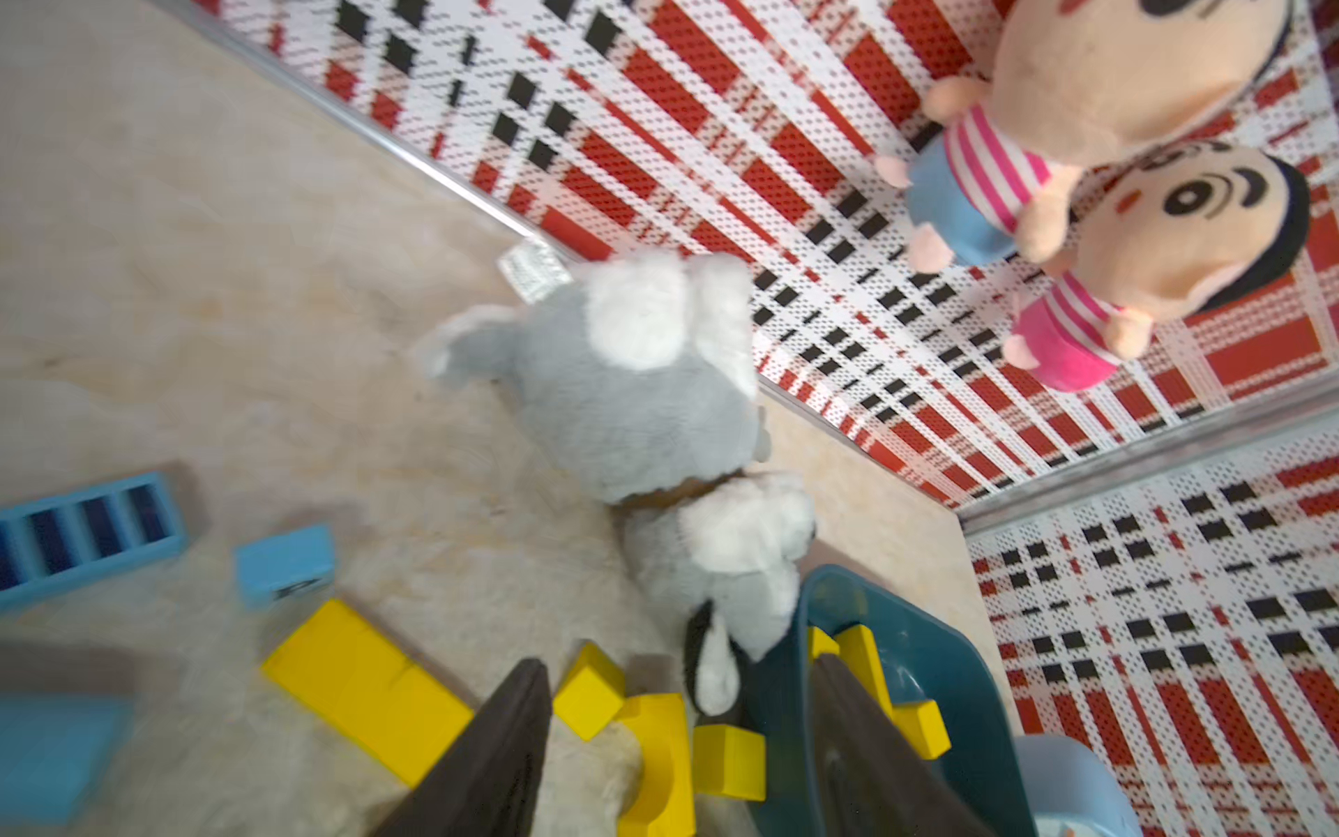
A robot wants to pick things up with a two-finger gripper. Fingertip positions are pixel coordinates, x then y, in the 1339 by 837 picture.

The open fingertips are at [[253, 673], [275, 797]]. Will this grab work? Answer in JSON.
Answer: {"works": false, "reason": "misses"}

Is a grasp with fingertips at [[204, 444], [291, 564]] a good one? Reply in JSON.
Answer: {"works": false, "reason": "finger_hits_object"}

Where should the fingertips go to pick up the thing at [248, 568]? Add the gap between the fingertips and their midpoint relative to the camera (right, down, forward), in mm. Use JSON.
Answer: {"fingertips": [[275, 525], [296, 626]], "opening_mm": 41, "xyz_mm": [-162, 62, 194]}

